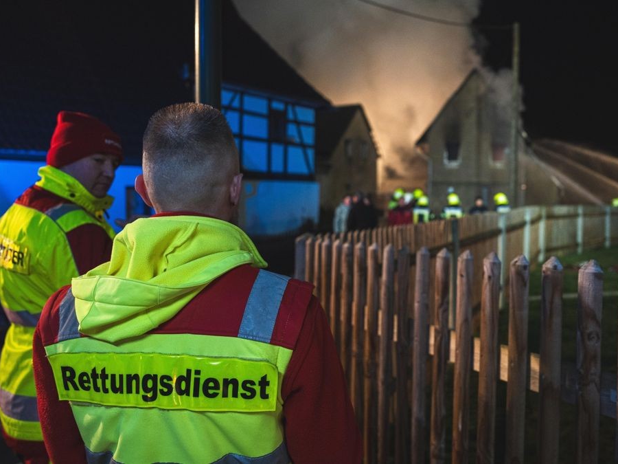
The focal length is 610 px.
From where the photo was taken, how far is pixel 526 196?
37901 millimetres

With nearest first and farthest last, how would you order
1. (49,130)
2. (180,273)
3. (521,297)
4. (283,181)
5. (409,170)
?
(180,273) < (521,297) < (49,130) < (283,181) < (409,170)

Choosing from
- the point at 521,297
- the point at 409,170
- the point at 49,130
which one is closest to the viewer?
the point at 521,297

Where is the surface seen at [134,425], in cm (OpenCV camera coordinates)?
(-41, 46, 146)

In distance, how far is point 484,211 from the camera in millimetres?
14510

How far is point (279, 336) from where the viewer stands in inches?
53.4

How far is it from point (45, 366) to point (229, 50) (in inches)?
850

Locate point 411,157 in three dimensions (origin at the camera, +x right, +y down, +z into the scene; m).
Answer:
(7.42, -5.36, 43.66)

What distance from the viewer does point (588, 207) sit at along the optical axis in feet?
54.8

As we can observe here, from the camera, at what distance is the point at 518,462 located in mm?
2612

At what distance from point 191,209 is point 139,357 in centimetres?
37

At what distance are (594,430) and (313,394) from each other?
4.81 ft

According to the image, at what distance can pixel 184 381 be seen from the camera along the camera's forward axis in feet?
4.58

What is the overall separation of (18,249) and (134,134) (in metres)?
13.8

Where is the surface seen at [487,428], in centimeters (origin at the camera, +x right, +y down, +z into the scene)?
(81, 89, 272)

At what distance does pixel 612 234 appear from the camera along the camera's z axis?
60.4 ft

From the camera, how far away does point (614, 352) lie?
5.78 metres

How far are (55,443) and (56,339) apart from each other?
320 mm

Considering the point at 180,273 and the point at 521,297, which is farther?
the point at 521,297

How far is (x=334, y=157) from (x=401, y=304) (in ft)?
105

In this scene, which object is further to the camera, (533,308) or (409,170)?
(409,170)

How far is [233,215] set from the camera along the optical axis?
178 cm
